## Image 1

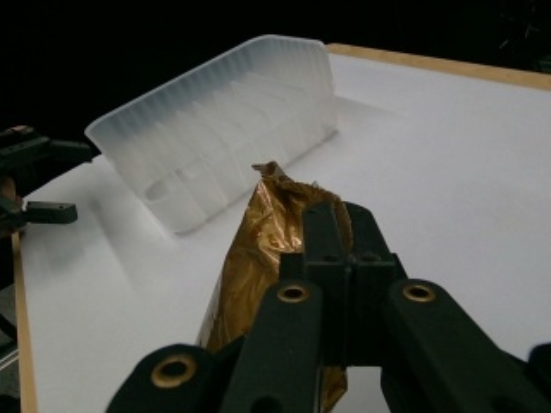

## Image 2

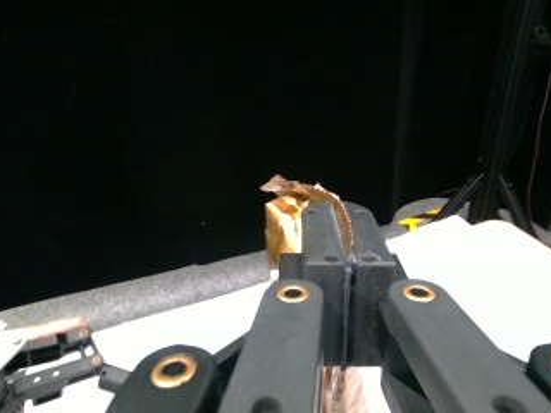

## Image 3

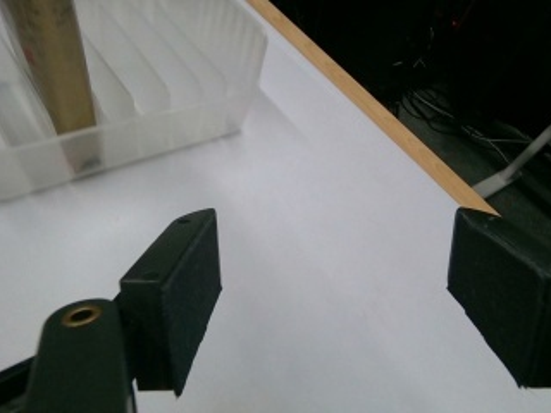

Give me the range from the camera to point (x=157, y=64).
34.4 centimeters

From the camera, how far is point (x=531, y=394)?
26.7 centimeters

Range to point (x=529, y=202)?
150.8 centimeters

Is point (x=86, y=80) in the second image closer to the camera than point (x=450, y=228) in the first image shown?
no

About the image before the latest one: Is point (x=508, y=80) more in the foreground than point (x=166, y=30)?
no

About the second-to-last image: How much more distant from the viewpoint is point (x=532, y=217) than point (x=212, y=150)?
20.4 centimeters

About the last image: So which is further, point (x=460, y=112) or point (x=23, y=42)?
point (x=460, y=112)

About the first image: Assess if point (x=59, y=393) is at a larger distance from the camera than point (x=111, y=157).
no

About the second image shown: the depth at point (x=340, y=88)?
111.3 centimeters

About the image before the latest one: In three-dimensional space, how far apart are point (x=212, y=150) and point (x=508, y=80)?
94.4 centimeters

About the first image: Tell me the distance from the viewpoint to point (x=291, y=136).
37.1 centimeters

